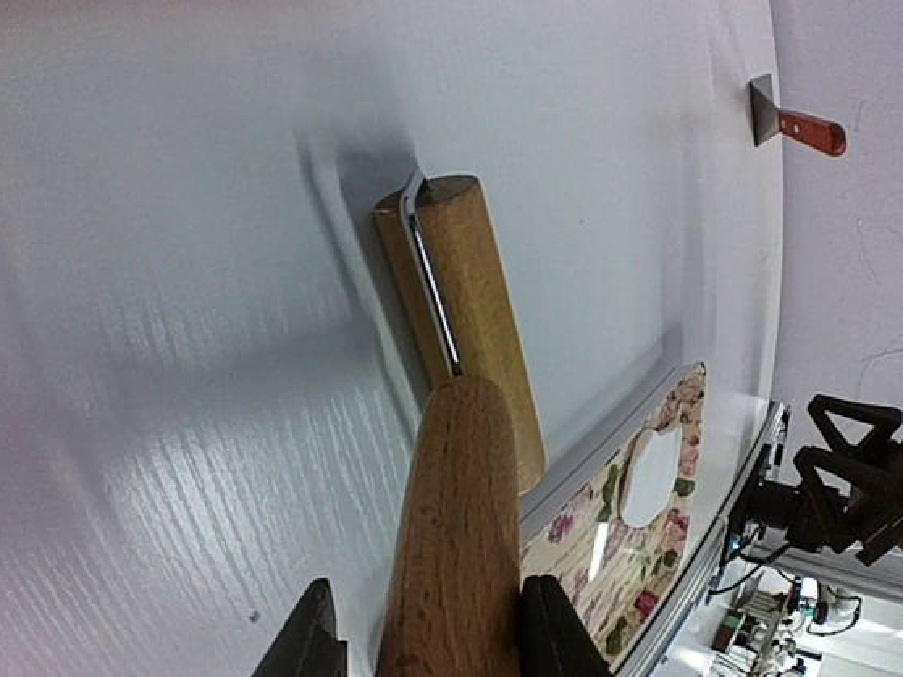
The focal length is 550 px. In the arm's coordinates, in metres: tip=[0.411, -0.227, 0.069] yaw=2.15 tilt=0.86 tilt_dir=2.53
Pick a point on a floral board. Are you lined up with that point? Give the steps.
Floral board: pixel (614, 600)
Where the gripper would land if lowered vertically: (256, 492)
Error right in the image ≈ 0.251 m
Error up in the image ≈ -0.181 m
Image right, in the arm's axes = (cos(yaw), sin(yaw)) = (cos(2.15), sin(2.15)) = (-0.547, 0.837)
Image up, in the arm's axes = (-sin(yaw), cos(yaw)) = (-0.837, -0.547)
Move = error right × image right + error up × image up = 0.251 × (-0.547, 0.837) + (-0.181) × (-0.837, -0.547) = (0.014, 0.309) m
Target = tip + move = (0.411, -0.227) + (0.014, 0.309) = (0.425, 0.082) m
Length of the move = √(0.014² + 0.309²) = 0.309 m
Lined up (within 0.02 m)? 0.309 ≥ 0.02, so no
